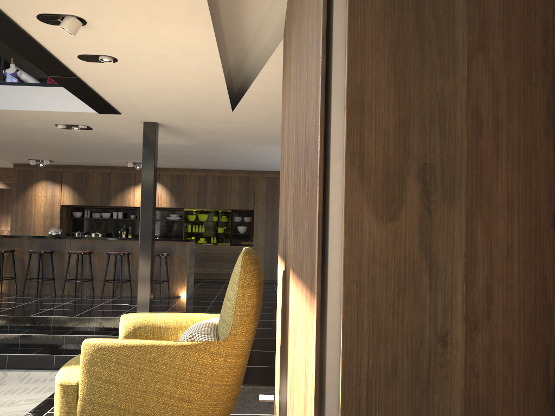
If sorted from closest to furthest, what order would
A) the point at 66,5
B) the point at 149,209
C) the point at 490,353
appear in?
the point at 490,353 < the point at 66,5 < the point at 149,209

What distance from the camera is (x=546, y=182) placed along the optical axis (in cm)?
120

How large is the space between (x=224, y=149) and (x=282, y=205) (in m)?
5.89

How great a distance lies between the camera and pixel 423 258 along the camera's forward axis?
3.87ft

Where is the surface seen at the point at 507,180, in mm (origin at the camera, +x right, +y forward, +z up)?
(571, 1195, 84)

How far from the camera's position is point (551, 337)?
118cm

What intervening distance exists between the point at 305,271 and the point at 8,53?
3190 centimetres

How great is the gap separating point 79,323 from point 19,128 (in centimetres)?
321

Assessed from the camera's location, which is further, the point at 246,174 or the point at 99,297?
the point at 246,174

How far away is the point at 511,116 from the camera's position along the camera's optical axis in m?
1.20

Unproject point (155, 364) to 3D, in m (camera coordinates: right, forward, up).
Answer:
(-0.55, 2.18, -0.68)

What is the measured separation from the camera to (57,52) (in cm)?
414

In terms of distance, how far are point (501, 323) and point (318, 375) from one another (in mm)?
466

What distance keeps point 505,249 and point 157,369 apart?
1604 millimetres

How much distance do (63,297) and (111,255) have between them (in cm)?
104

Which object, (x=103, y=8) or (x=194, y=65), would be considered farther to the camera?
(x=194, y=65)

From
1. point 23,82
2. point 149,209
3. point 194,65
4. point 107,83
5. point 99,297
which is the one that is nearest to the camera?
point 194,65

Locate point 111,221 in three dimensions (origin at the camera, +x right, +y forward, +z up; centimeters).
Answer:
(-422, 1224, -18)

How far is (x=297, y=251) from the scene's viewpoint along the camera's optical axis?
1.78 meters

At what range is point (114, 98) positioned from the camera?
5.57m

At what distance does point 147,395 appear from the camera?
7.11 ft

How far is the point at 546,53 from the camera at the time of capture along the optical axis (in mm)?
1212

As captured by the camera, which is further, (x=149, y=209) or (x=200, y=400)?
(x=149, y=209)
